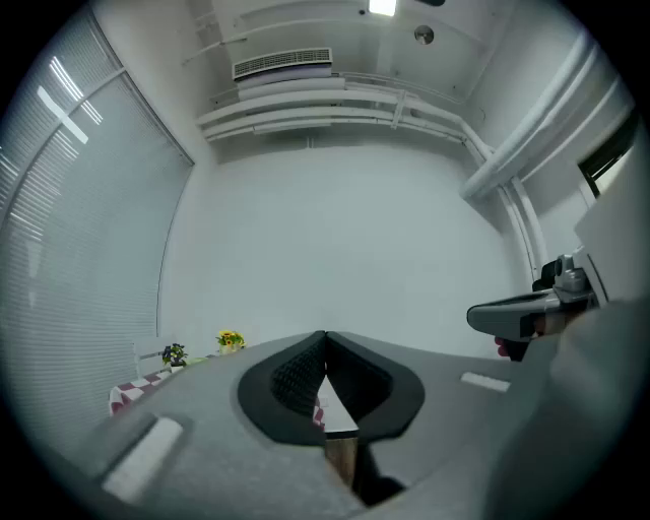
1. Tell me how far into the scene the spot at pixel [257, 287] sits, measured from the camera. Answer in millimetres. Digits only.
1035
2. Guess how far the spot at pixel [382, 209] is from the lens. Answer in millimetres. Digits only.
1196
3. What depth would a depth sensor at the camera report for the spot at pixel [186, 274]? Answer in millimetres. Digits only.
1022
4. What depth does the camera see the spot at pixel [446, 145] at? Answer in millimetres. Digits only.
1503
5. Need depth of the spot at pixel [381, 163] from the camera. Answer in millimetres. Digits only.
1351
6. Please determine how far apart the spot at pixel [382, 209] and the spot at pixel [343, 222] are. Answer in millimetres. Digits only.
358
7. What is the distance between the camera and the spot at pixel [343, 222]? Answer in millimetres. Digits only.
1163
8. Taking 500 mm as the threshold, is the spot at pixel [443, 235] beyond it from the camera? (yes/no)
Yes.
